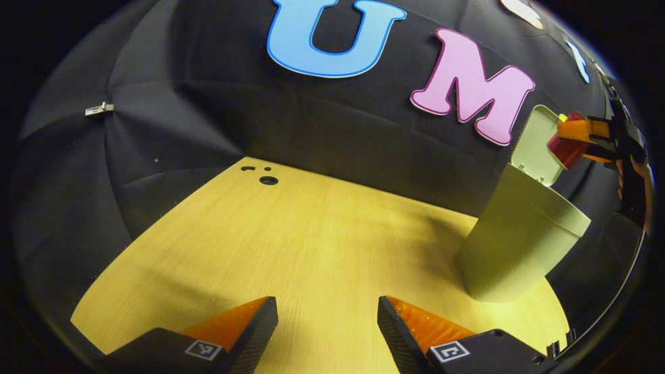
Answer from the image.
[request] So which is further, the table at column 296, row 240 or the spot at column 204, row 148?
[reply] The spot at column 204, row 148, by depth.
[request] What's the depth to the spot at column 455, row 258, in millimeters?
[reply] Roughly 458 mm.
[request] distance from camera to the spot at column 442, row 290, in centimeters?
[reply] Depth: 34.6 cm.
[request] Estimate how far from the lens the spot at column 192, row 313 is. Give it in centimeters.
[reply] The camera is 18.8 cm from the spot at column 192, row 313.
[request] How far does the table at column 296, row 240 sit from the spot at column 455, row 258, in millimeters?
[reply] I'd say 399 mm.
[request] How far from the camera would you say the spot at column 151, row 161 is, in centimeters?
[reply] Looks like 49.8 cm.
